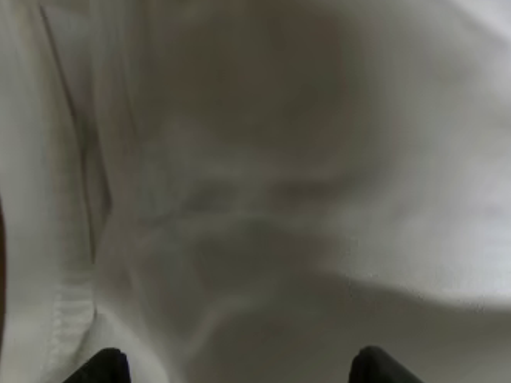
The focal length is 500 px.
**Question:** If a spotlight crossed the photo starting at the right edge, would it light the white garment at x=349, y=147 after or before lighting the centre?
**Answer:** before

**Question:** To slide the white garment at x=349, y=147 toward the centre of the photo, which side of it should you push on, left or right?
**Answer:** right

